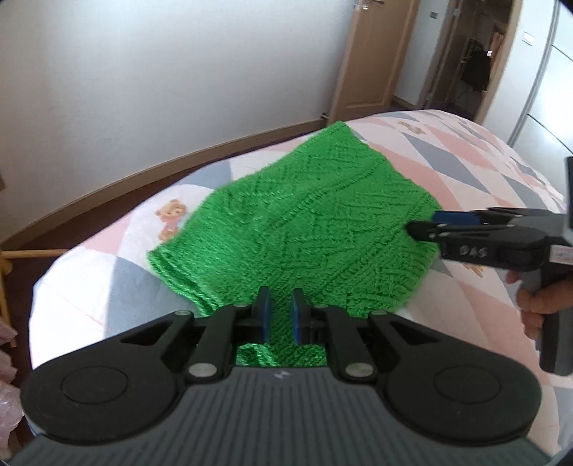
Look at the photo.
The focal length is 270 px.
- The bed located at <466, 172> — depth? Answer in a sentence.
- By my estimate, the bed located at <466, 172> is 43cm from the camera.
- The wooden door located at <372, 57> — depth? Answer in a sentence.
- By my estimate, the wooden door located at <372, 57> is 144cm from the camera.
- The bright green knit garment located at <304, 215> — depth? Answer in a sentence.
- By my estimate, the bright green knit garment located at <304, 215> is 21cm from the camera.
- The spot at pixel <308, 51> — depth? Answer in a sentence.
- By my estimate, the spot at pixel <308, 51> is 122cm from the camera.
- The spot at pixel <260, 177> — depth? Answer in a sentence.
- By my estimate, the spot at pixel <260, 177> is 24cm from the camera.
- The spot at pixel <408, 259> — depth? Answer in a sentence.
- By my estimate, the spot at pixel <408, 259> is 20cm from the camera.
